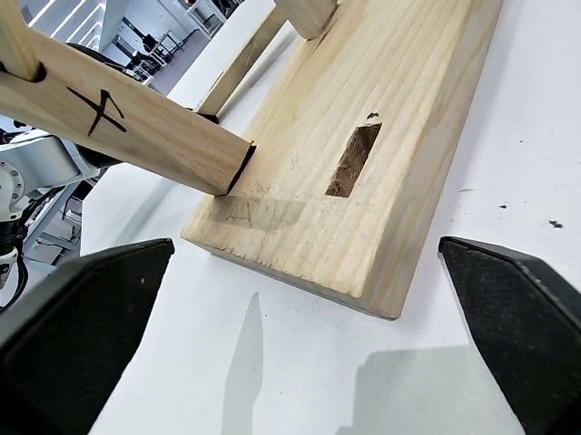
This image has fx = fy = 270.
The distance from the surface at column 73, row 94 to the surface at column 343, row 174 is 12.4cm.
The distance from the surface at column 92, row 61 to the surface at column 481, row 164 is 17.1cm.
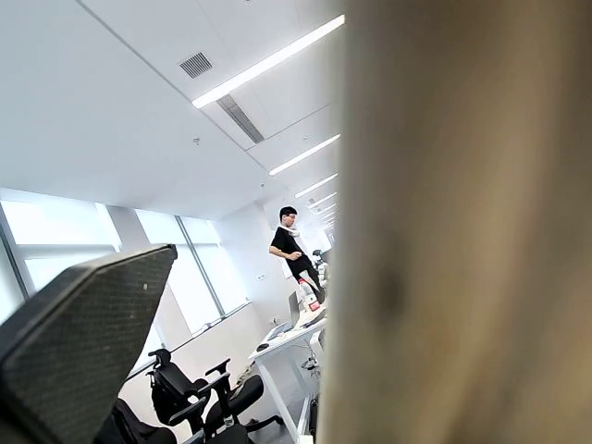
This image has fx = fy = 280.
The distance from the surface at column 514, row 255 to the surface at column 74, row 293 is 14.5cm.
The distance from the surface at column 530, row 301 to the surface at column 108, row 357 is 14.8cm.
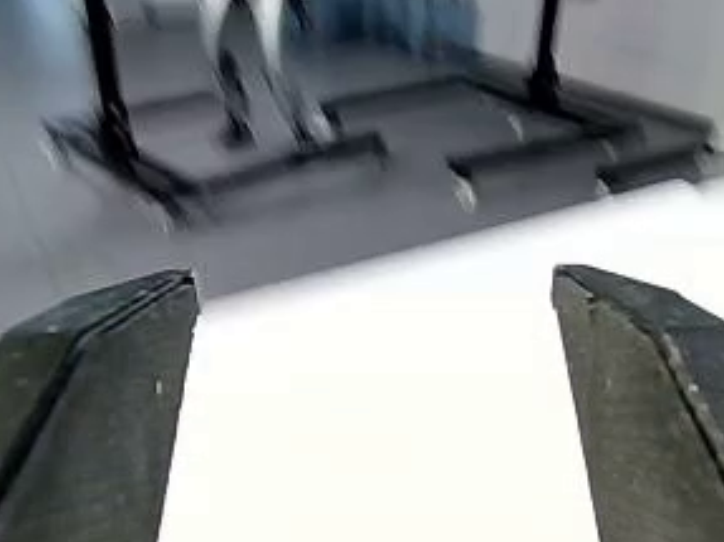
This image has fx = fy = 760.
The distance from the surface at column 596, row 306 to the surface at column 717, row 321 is 1.3cm.
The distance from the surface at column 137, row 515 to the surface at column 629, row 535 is 5.0cm.
